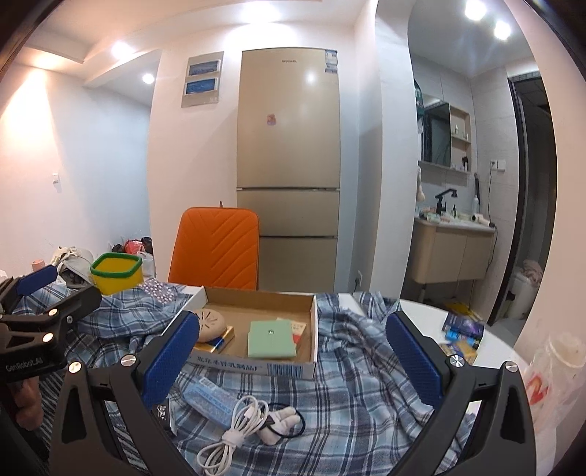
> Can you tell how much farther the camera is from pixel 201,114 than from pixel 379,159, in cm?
25.7
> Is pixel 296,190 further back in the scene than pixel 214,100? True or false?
false
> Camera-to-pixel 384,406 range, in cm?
21.6
